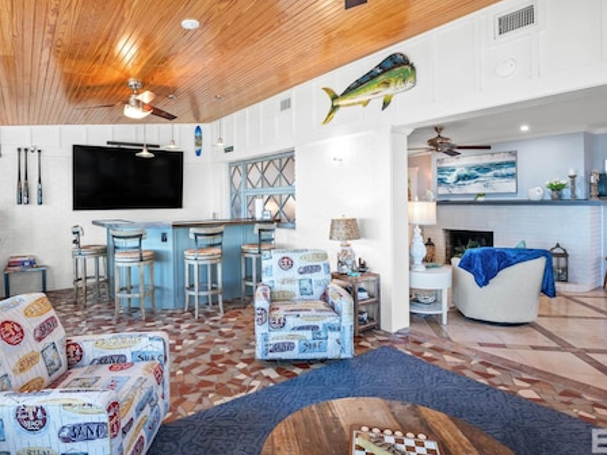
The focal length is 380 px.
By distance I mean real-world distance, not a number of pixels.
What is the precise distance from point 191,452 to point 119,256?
8.95 feet

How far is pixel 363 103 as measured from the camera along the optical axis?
414 cm

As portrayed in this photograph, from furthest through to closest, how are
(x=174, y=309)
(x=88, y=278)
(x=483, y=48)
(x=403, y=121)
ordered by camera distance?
1. (x=88, y=278)
2. (x=174, y=309)
3. (x=403, y=121)
4. (x=483, y=48)

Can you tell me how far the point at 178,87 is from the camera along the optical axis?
4438mm

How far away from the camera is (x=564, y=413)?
2.64 m

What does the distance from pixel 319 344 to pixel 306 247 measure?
2025mm

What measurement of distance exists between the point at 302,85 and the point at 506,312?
11.7 feet

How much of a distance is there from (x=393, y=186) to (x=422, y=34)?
1.44 m

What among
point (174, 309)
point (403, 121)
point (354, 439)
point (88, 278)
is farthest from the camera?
point (88, 278)

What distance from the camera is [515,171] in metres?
7.11

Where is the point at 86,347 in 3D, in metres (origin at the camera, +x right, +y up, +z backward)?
(-1.31, -0.72, -2.16)

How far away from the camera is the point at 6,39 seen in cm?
283

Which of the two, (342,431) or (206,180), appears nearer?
(342,431)

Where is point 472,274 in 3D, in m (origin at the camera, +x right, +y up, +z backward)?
(1.87, -0.52, -4.47)

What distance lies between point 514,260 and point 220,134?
4.81 meters

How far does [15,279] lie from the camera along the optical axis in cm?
557

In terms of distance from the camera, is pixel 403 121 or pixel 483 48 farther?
pixel 403 121

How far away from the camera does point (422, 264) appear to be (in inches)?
176

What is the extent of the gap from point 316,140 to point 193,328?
269 cm

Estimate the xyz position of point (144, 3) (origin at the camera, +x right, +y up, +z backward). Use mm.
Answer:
(-1126, 1581, -2487)

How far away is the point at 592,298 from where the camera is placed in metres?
5.73

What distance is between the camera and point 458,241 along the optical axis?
8067 millimetres

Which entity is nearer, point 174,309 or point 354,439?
point 354,439
